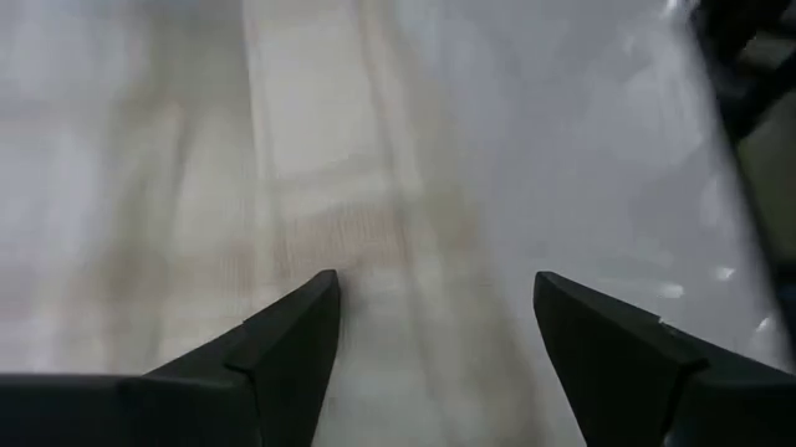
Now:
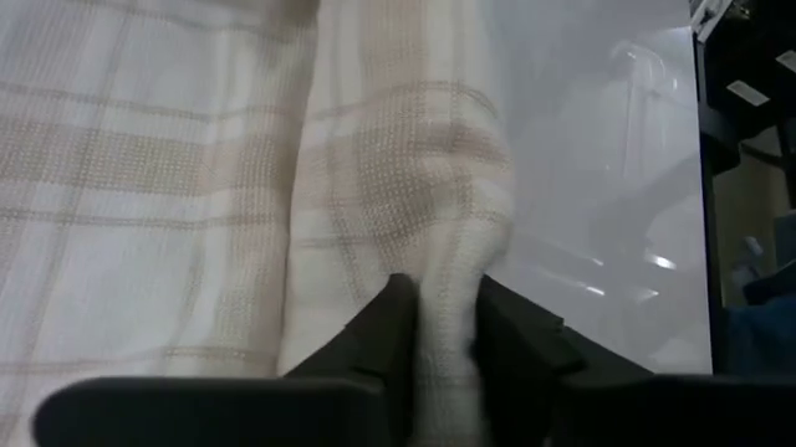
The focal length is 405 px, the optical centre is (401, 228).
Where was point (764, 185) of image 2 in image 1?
out of view
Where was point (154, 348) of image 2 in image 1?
hidden
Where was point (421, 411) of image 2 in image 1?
moved
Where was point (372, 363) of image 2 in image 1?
on the gripper
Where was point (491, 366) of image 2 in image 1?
on the gripper
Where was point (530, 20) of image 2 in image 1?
[490, 55]
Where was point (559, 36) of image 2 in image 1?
[521, 62]
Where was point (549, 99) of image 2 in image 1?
[521, 122]
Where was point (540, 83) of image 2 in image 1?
[510, 109]
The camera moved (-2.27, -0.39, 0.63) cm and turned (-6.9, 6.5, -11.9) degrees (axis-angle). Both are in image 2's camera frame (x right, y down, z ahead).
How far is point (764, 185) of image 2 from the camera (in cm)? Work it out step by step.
Same point in image 1: out of view, so can't triangulate
Depth by eye ~ 148.7 cm
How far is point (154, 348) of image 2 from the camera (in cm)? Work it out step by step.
Same point in image 1: hidden, so can't triangulate
Depth by eye ~ 11.9 cm
